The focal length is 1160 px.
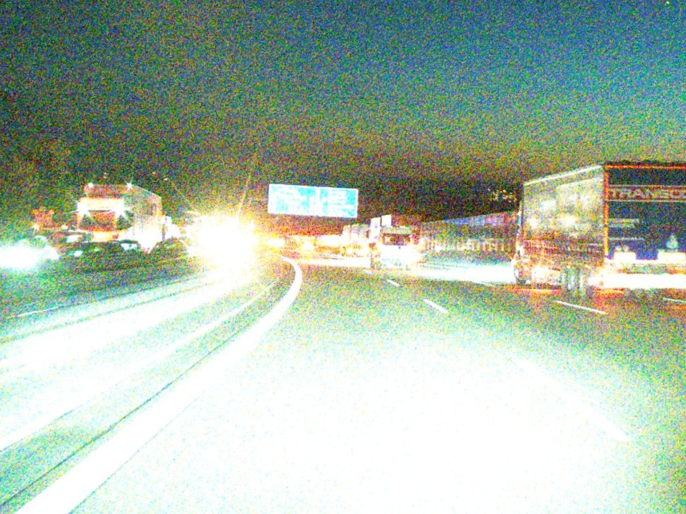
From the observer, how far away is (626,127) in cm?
3025

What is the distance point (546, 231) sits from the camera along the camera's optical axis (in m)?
40.2

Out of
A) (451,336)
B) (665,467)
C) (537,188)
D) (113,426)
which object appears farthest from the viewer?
(537,188)

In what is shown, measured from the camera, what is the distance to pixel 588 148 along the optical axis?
30.3 meters

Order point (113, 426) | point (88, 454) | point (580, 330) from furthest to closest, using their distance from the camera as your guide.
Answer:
1. point (580, 330)
2. point (113, 426)
3. point (88, 454)

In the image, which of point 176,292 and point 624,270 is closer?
point 176,292

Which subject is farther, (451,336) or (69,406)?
(451,336)

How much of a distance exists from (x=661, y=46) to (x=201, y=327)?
15.9 metres

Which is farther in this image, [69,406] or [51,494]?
[69,406]

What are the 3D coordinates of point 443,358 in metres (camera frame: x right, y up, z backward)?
(1.39, -1.34, -16.03)

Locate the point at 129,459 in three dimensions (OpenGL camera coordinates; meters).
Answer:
(-1.52, -1.37, -8.41)

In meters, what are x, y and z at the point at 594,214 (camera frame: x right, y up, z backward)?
(7.18, 1.16, -32.71)

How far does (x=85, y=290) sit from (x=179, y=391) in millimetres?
1950

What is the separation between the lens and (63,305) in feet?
39.8

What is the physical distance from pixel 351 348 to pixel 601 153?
1527 cm

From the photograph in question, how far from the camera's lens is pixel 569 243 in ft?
118

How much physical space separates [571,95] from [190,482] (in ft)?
79.6

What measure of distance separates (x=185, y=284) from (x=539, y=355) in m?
7.32

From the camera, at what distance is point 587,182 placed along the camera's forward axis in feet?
111

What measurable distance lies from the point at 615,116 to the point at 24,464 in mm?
24510

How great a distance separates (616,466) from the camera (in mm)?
8035

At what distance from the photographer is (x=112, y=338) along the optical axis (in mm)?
16420

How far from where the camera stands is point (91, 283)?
13.4 m
